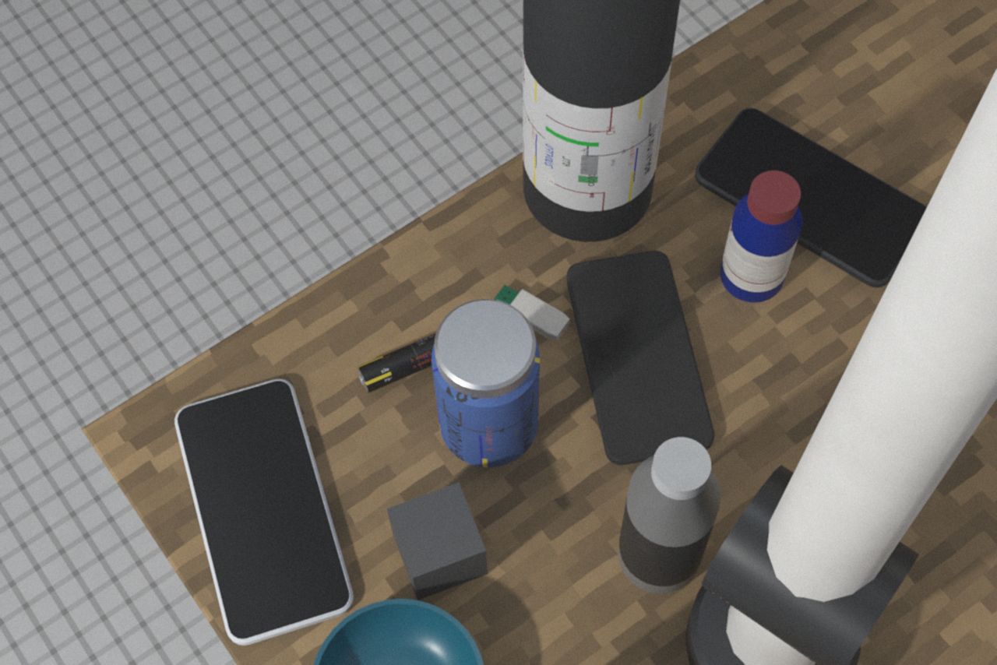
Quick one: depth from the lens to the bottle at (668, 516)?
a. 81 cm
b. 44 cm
a. 81 cm
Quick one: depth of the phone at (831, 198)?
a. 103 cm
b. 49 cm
a. 103 cm
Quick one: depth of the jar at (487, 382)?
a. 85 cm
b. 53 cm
a. 85 cm
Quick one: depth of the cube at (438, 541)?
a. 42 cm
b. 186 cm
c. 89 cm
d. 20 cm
c. 89 cm
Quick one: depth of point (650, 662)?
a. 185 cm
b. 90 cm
b. 90 cm
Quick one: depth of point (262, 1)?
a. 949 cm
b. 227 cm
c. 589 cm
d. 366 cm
b. 227 cm
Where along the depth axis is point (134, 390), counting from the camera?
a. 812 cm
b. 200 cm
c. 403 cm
b. 200 cm
